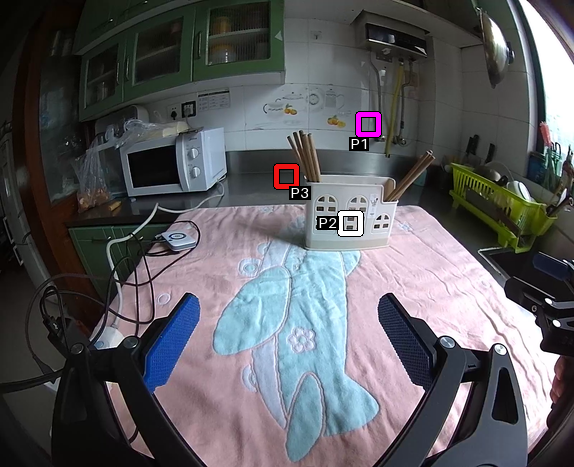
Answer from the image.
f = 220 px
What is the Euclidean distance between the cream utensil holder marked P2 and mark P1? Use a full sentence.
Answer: Going straight from the cream utensil holder marked P2 to mark P1 covers 90.1 centimetres.
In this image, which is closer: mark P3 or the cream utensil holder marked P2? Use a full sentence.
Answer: Depth-wise, of mark P3 and the cream utensil holder marked P2, the nearer is the cream utensil holder marked P2.
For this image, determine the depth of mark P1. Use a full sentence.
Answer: Along the camera's viewing axis, mark P1 is 105.4 centimetres out.
